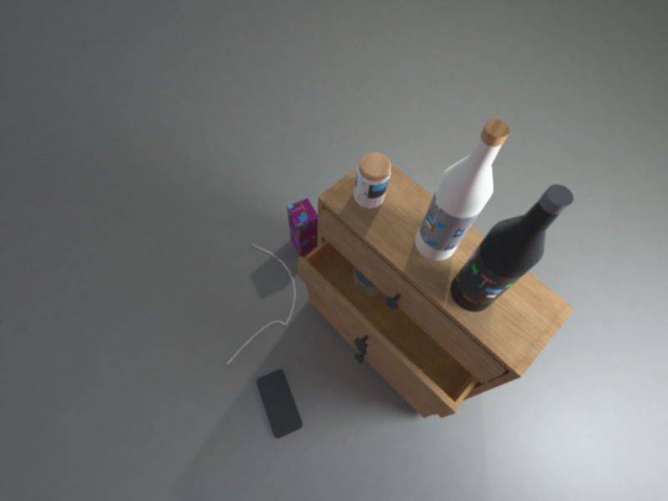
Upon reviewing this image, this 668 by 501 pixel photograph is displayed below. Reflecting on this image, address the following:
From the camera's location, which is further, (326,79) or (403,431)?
(326,79)

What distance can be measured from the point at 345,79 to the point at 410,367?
4.087 ft

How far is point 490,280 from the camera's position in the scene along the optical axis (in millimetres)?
604

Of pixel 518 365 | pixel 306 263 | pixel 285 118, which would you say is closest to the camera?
pixel 518 365

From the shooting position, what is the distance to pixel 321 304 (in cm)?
109.8

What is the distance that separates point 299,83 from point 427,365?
1.211 meters

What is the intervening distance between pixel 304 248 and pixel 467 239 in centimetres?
56.7

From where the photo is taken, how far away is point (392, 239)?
30.58 inches

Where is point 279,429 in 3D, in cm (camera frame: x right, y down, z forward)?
(-13.9, 45.6, 104.7)

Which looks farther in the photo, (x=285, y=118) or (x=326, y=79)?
(x=326, y=79)

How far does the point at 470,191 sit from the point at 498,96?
4.150 ft

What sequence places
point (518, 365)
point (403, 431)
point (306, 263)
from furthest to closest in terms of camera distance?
point (403, 431), point (306, 263), point (518, 365)

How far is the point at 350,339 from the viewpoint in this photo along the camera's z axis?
3.646ft

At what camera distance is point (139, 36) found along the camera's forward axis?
1.714 meters

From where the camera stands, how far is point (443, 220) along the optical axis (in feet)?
2.120

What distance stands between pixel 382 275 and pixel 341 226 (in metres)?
0.125

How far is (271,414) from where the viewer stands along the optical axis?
1.062 metres

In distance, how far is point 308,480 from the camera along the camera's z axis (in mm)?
1005

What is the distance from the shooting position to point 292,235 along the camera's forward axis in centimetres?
123.8

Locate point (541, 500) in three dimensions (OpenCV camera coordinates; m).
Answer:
(0.507, 0.611, 1.004)

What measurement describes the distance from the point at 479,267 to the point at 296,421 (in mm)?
686

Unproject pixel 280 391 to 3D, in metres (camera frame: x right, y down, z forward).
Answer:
(-0.143, 0.373, 1.089)

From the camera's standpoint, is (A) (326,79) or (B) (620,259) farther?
(A) (326,79)
